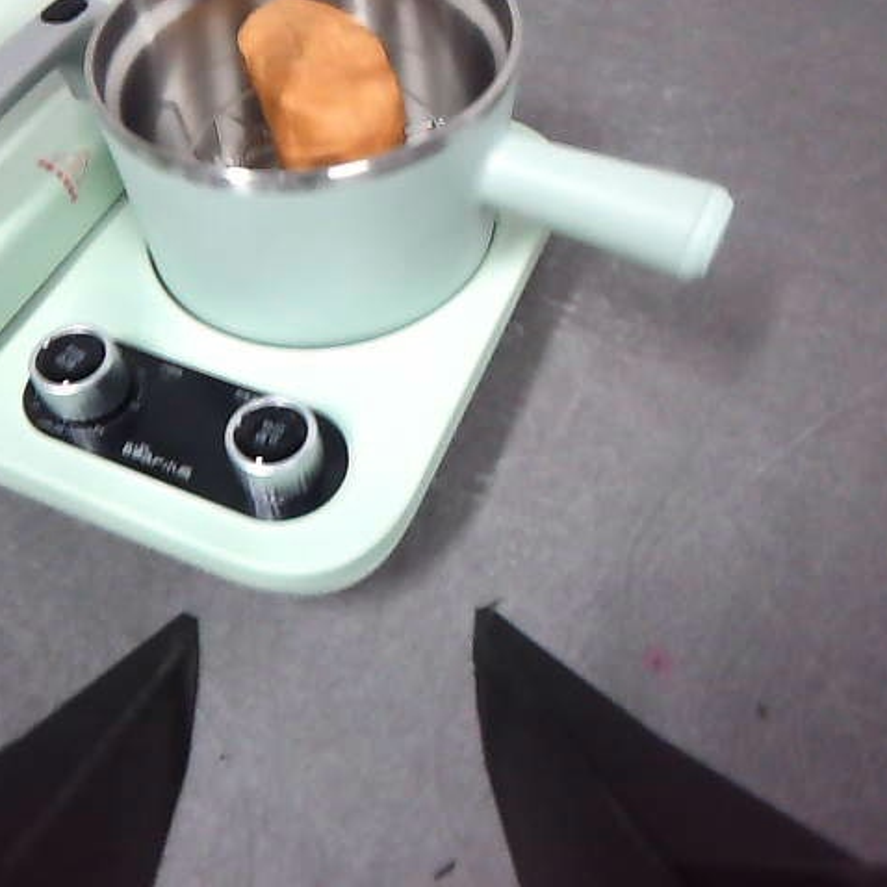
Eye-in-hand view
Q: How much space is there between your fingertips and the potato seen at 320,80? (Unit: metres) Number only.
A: 0.233
